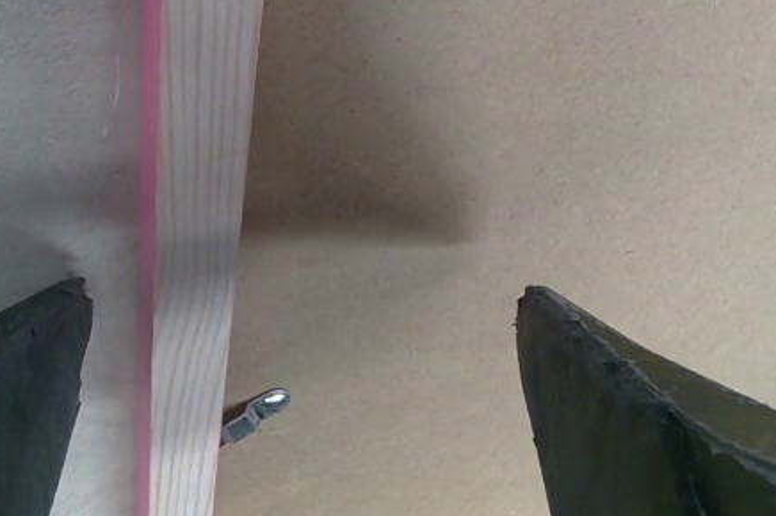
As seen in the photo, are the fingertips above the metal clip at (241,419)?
yep
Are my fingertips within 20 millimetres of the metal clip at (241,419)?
nope
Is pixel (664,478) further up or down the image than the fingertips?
down
